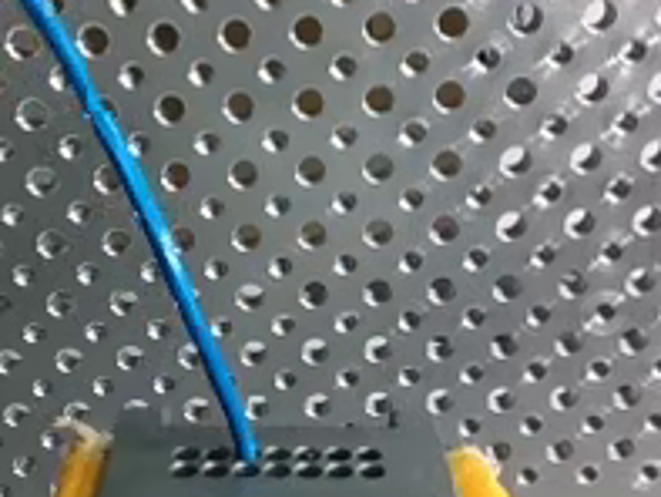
What's the depth of the surface at (608, 52) in this frame, in m? Just the number.
0.293
Distance from the surface at (588, 334) to the surface at (608, 52), in m? Just the number.
0.087
How far is the surface at (300, 219) located from the surface at (518, 38), in m? Just the number.
0.080
what depth is the surface at (615, 256) at
Answer in m. Just the number.
0.316
In this picture, how far from the camera is the surface at (300, 219), in m? Just the number.
0.307
What distance is the surface at (588, 334) from the camera at, in m? Just the number.
0.324
